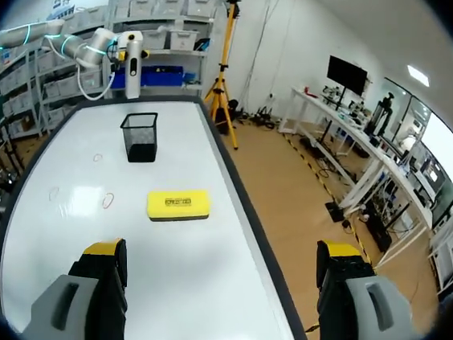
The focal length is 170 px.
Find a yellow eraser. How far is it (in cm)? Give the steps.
Location: (189, 205)
Opposite edges: (178, 191), (179, 220)
Apparent size = sqrt((179 - 178)^2 + (220 - 191)^2) = 29 px
Actual size: about 5.1 cm
Distance = focal length * actual size / apparent size = 170 * 5.1 / 29 = 29.9 cm
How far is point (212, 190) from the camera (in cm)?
35.2
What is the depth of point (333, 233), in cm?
123.3
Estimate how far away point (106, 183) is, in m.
0.306
